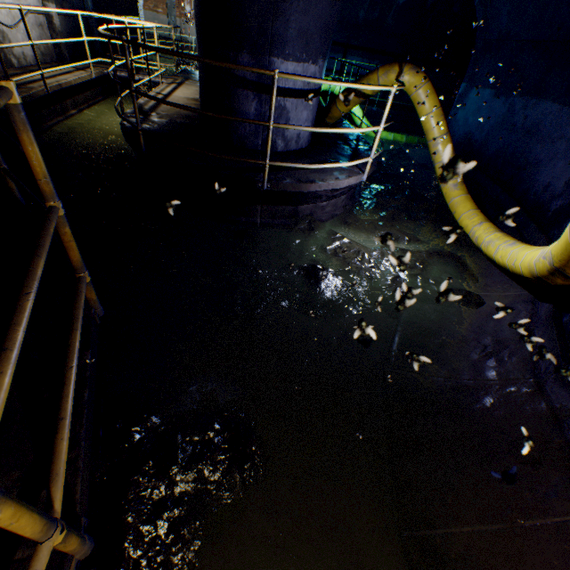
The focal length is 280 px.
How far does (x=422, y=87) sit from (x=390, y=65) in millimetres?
748

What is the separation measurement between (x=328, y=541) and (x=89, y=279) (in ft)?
7.73

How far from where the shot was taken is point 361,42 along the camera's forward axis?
10742mm

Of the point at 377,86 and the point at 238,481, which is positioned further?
the point at 377,86

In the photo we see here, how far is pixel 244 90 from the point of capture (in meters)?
4.40

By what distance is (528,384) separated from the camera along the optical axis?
2.64 metres

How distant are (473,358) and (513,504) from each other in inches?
52.3

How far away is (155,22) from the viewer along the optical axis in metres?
23.2

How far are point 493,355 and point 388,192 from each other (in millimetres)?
4350

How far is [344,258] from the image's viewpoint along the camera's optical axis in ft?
13.4

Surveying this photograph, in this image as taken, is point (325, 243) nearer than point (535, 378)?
No

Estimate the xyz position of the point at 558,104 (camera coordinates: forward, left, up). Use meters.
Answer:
(5.32, -5.11, 3.36)

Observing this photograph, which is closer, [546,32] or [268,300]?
[268,300]

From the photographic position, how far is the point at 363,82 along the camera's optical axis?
5.70 meters

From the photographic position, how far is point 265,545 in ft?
6.20

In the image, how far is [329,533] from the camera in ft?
6.50

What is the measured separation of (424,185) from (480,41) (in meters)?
4.06

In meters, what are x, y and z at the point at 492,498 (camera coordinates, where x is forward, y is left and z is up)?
(2.11, -1.54, -1.58)

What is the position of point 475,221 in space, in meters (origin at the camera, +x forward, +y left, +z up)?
(5.04, -3.36, 1.13)

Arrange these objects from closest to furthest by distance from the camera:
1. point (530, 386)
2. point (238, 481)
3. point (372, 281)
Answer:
point (238, 481), point (530, 386), point (372, 281)

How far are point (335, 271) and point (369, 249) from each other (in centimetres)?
78

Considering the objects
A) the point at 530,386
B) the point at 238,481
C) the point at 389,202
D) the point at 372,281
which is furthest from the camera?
the point at 389,202

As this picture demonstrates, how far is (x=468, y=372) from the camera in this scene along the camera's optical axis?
2918mm
